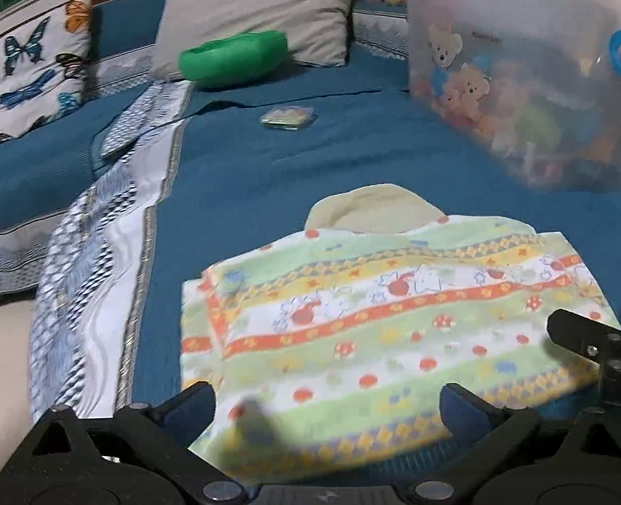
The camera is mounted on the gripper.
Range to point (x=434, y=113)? 54.8 centimeters
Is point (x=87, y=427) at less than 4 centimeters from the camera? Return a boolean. false
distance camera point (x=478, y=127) 44.0 centimeters
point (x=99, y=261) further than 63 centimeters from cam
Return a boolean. false
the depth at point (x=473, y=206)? 33.4 centimeters
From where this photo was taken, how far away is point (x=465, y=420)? 10.9 centimeters
